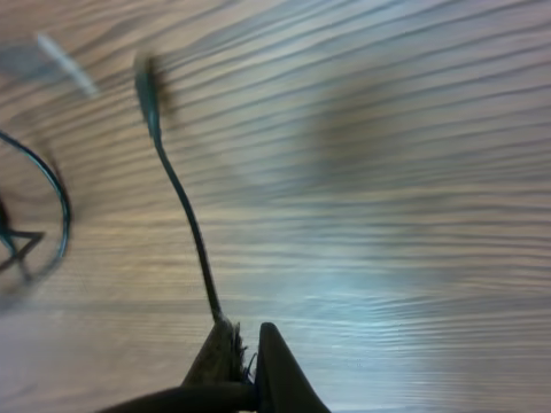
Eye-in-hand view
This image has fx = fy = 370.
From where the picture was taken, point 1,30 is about nine inches away.
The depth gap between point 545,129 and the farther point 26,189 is three inches.
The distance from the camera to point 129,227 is ten inches.
